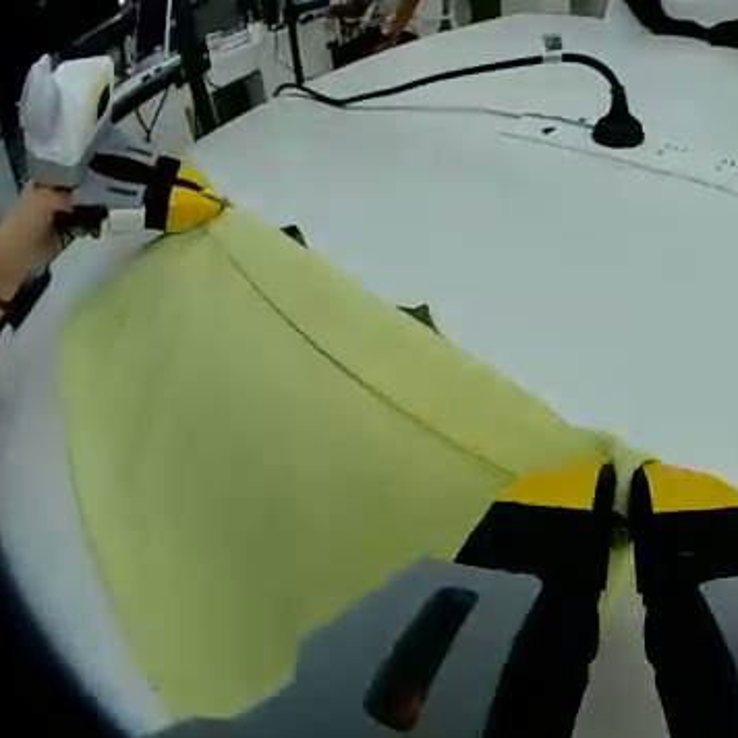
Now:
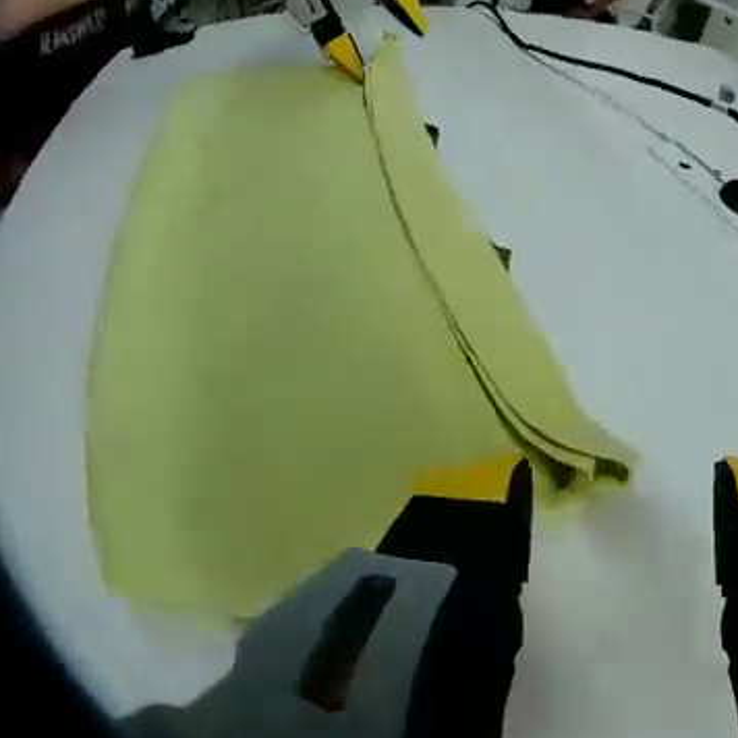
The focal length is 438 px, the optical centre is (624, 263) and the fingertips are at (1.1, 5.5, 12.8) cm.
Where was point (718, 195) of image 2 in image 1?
[593, 141]
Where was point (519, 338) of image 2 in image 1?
[463, 382]
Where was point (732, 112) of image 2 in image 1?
[567, 57]
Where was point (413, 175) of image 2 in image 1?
[291, 284]
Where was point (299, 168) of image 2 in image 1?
[190, 342]
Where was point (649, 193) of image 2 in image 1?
[526, 173]
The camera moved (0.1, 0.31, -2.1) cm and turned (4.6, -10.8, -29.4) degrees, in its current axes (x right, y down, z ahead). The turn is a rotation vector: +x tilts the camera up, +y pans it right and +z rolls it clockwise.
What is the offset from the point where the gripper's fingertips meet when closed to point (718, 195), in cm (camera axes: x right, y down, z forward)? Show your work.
Match in image 1: (593, 141)
Lens distortion: small
Corrected for the turn = (593, 141) rotated by (-4.6, 10.8, 29.4) degrees = (727, 196)
Disparity in x = 727 - 718 = 9 px, too small to triangulate
Depth by eye ≈ 33.4 cm
Right of the camera ≈ 7.3 cm
Down from the camera ≈ -5.3 cm
Offset = (right, down, depth) - fingertips = (7.3, -5.3, 33.4) - (1.1, 5.5, 12.8) = (6.2, -10.8, 20.6) cm
Between the fingers? no
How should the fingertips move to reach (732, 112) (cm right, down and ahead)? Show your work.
Match in image 1: (567, 57)
Lens distortion: too large to triangulate
Depth by eye ≈ 31.4 cm
Right of the camera ≈ 8.3 cm
Down from the camera ≈ -11.5 cm
Offset = (right, down, depth) - fingertips = (8.3, -11.5, 31.4) - (1.1, 5.5, 12.8) = (7.2, -17.0, 18.6) cm
Between the fingers? no
